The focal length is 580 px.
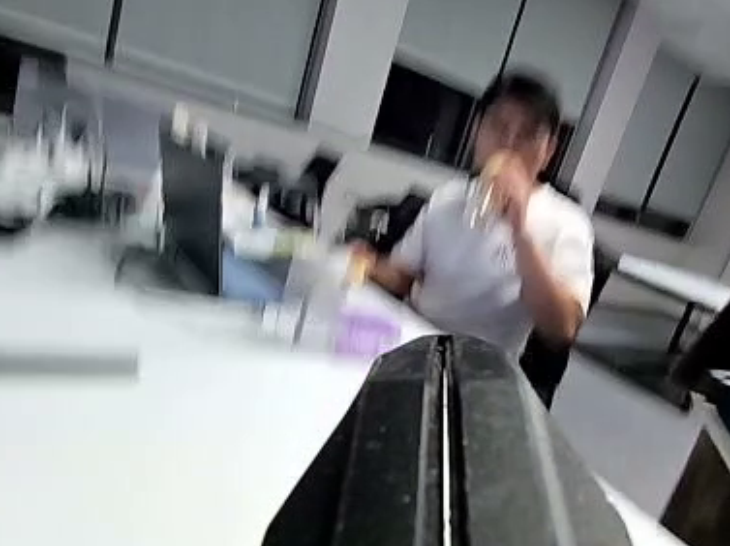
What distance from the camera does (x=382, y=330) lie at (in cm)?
89.2

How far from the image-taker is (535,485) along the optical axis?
5.9 centimetres

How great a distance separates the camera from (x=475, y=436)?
0.06 metres

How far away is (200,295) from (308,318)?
0.21 metres

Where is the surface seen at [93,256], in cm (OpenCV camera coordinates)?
(-42.7, -2.3, 99.2)

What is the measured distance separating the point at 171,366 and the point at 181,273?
1.141 ft

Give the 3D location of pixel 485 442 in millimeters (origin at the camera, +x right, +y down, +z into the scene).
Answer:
(13, 19, 63)

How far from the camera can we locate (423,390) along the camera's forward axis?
0.07 metres

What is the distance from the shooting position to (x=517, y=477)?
59 mm

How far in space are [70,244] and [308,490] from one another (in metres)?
1.06

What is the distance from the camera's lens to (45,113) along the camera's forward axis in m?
1.39

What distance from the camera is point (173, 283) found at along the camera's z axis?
0.97 m

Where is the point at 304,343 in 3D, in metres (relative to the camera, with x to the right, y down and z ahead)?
(-0.086, 0.104, 0.862)

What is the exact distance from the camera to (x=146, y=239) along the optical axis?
115.9cm

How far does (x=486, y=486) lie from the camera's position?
2.32 inches
